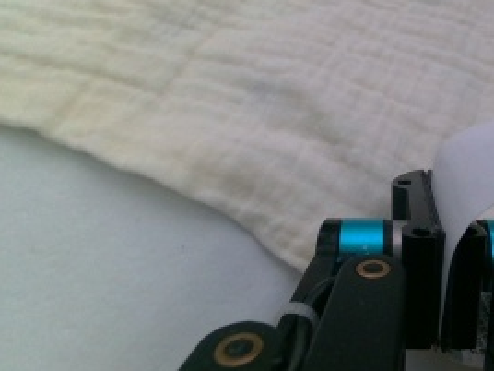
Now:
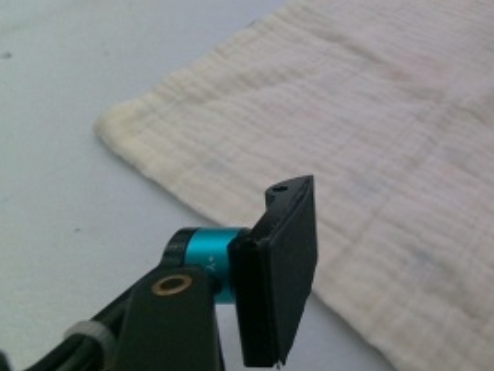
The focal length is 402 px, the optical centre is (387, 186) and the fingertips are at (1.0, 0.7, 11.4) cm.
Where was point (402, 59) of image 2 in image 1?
out of view
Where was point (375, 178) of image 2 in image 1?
[188, 9]
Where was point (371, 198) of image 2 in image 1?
[184, 36]
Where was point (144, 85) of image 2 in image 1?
out of view
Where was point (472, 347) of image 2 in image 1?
[338, 180]
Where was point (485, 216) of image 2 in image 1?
[350, 33]
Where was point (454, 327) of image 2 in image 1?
[312, 160]
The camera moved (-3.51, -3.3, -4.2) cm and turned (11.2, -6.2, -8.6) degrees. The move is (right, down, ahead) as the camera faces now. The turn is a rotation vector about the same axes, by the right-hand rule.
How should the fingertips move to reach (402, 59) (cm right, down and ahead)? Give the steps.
In image 1: out of view, so can't triangulate
Depth by eye ~ 26.9 cm
Right of the camera = (x - centre x) * depth / focal length = (402 - 387) * 26.9 / 402 = 1.0 cm
Down from the camera = (y - centre y) * depth / focal length = (59 - 186) * 26.9 / 402 = -8.5 cm
From the fingertips = (right, down, depth) - fingertips = (1.0, -8.5, 26.9) - (1.0, 0.7, 11.4) = (0.0, -9.2, 15.5) cm
Between the fingers? no
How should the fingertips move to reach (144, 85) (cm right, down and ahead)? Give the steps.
In image 1: out of view, so can't triangulate
Depth by eye ~ 24.0 cm
Right of the camera ~ -14.7 cm
Down from the camera ~ -6.1 cm
From the fingertips = (right, down, depth) - fingertips = (-14.7, -6.1, 24.0) - (1.0, 0.7, 11.4) = (-15.7, -6.8, 12.6) cm
Between the fingers? no
